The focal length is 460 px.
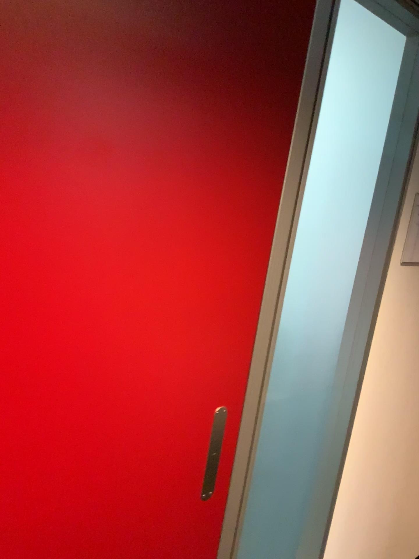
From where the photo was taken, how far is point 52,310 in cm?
75

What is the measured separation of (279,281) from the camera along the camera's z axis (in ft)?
3.58

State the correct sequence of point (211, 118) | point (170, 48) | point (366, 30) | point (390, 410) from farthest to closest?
point (390, 410)
point (366, 30)
point (211, 118)
point (170, 48)

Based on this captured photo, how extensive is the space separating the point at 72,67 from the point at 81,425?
60cm

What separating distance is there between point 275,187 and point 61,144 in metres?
0.48

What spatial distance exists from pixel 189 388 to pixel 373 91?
38.6 inches

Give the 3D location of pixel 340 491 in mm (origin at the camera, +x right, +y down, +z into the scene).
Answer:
(434, 718, 1525)

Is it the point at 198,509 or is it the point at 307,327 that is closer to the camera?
the point at 198,509

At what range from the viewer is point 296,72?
0.97m

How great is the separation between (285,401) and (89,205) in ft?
3.00

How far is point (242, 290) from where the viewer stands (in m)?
1.01

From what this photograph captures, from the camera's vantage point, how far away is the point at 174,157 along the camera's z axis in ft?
2.71

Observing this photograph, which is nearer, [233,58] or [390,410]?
[233,58]

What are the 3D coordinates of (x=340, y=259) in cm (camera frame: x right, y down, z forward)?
(40, -4, 142)

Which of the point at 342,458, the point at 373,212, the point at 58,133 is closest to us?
the point at 58,133

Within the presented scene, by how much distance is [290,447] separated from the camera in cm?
145

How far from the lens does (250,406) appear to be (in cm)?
112

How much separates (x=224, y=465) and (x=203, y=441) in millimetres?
117

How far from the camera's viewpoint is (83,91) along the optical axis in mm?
696

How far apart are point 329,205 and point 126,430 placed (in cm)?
83

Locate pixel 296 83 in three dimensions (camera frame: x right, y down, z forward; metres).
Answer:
(0.19, -0.40, 0.98)

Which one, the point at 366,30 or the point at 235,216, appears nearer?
the point at 235,216

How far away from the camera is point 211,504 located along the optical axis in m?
1.12
